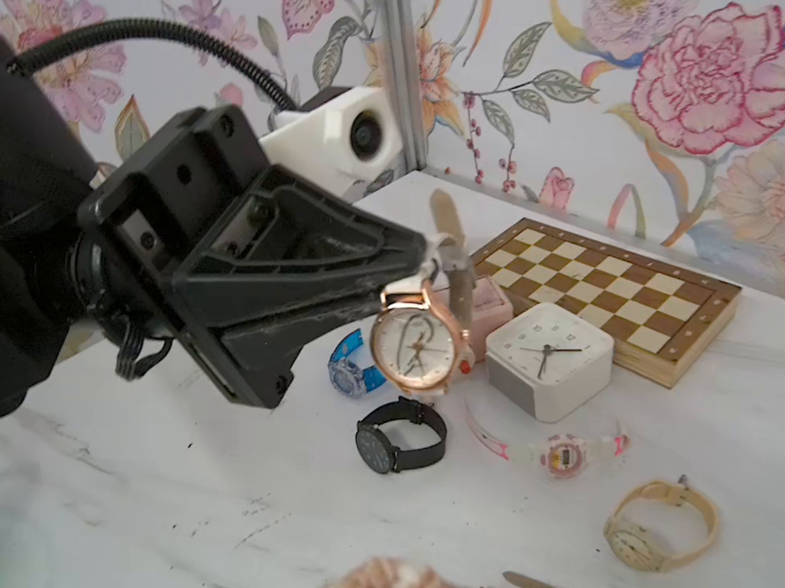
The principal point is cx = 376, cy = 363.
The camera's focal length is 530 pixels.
how far is the square white alarm clock from the camera along each axis (x right, y down, z forward)? give three numbers in cm.
(15.6, 0.6, 46.5)

Relative to the camera, where is the cream-strapped watch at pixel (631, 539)? Axes are x right, y down, z forward; units are cm.
(17.4, 12.0, 35.1)

